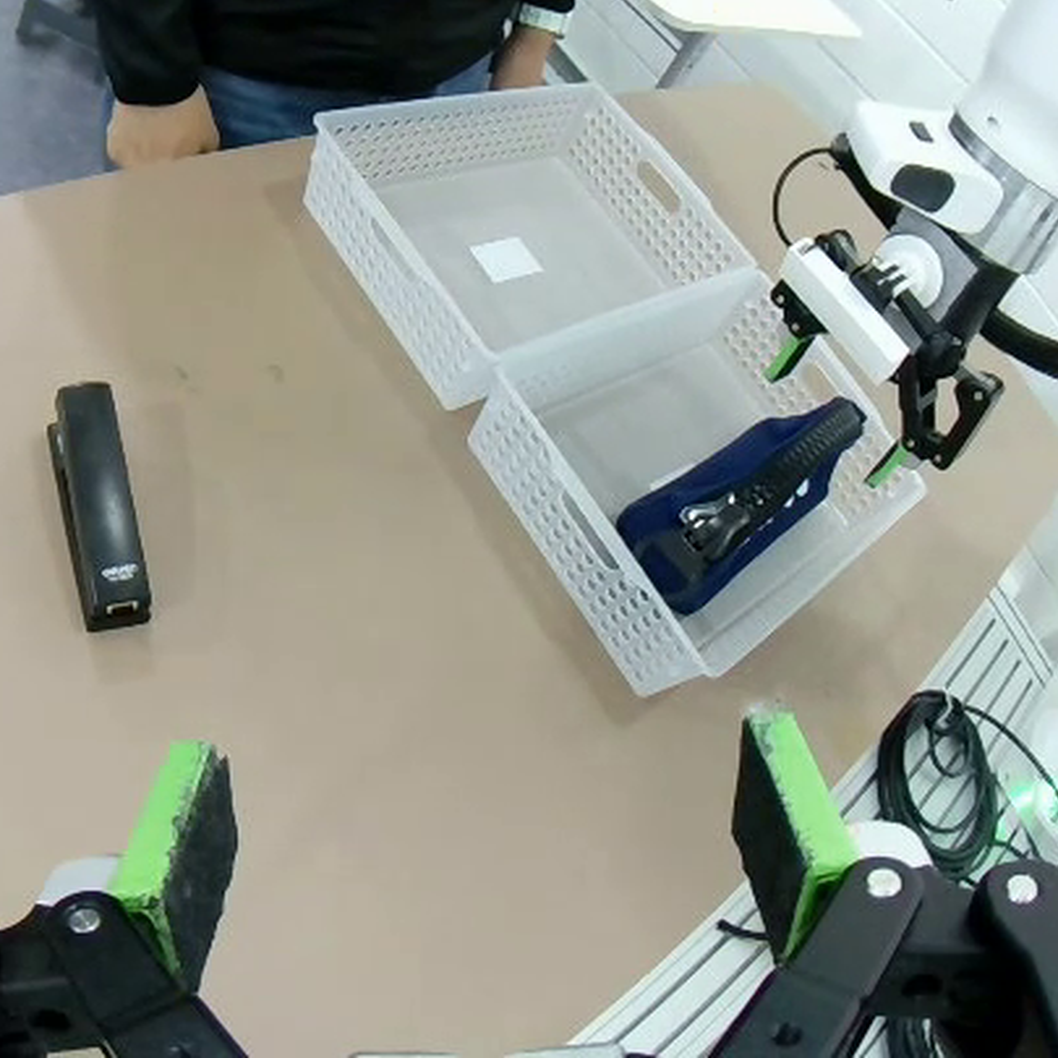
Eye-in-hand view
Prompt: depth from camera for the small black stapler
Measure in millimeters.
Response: 426 mm.

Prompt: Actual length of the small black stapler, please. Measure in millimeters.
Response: 119 mm.

